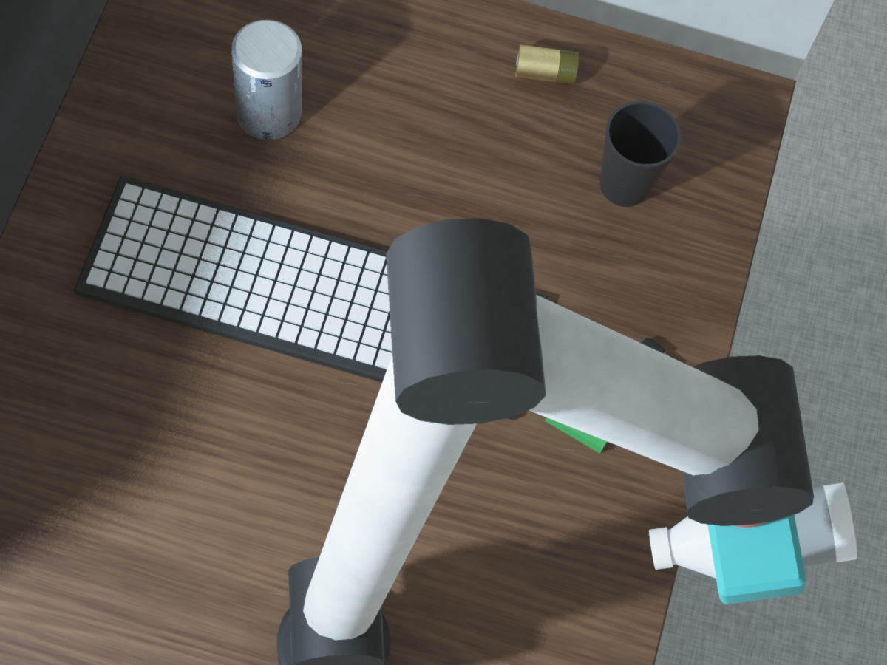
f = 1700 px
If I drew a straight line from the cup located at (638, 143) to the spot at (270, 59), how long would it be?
Roughly 0.37 m in a straight line.

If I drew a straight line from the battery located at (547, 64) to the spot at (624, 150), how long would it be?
Roughly 0.12 m in a straight line.

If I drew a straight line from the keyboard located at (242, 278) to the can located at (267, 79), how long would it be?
Roughly 0.19 m in a straight line.

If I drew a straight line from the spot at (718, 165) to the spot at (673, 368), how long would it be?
Roughly 0.83 m in a straight line.

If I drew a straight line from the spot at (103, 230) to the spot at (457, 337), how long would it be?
Roughly 0.89 m in a straight line.

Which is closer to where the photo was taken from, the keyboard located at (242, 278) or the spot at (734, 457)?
I'd say the spot at (734, 457).

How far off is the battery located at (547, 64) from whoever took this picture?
I'd say 1.73 m.

